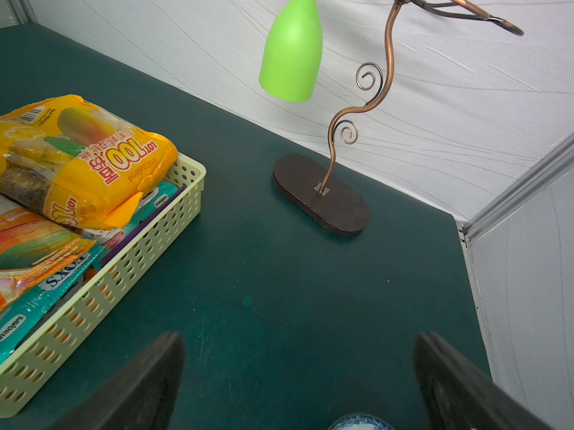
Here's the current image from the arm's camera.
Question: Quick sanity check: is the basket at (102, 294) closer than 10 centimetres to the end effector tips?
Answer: No.

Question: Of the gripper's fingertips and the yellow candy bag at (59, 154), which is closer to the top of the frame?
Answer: The yellow candy bag at (59, 154).

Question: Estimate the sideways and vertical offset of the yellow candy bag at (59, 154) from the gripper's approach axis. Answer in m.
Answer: Left by 0.243 metres, then up by 0.025 metres.

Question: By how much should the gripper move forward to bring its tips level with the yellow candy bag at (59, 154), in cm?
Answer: Roughly 17.7 centimetres.

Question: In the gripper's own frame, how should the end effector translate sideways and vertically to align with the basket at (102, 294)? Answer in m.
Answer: Left by 0.202 metres, then down by 0.098 metres.

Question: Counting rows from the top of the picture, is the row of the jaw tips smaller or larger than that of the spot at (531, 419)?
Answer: Smaller.

